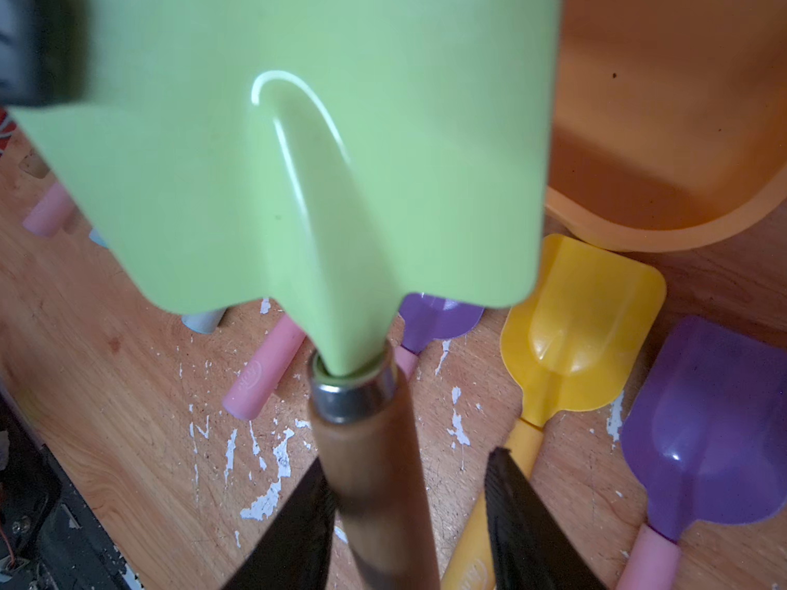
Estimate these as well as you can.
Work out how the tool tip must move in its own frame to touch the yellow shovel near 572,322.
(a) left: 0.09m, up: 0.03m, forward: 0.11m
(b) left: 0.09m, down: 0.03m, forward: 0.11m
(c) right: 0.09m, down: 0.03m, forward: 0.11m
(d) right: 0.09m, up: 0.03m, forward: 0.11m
c
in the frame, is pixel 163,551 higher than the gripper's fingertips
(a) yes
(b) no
b
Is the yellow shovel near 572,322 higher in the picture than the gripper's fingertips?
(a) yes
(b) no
a
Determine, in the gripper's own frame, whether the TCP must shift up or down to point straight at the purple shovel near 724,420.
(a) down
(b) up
a
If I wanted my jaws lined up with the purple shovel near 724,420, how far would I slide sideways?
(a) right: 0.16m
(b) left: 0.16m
a
